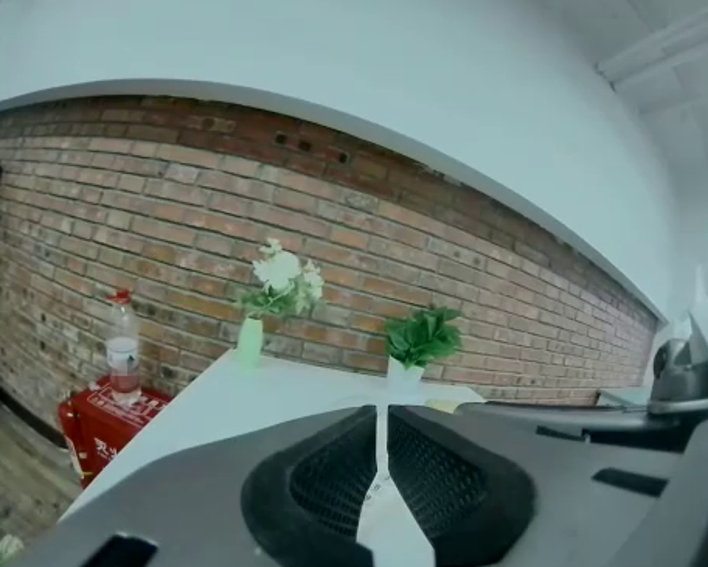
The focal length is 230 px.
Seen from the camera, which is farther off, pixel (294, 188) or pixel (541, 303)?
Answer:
pixel (541, 303)
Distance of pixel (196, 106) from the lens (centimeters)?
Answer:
59.4
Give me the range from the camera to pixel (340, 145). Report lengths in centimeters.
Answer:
67.2
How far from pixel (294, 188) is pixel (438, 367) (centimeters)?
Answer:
74.2
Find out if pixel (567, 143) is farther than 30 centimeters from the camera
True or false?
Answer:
True.
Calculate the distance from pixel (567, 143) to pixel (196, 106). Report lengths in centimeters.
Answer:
139.3
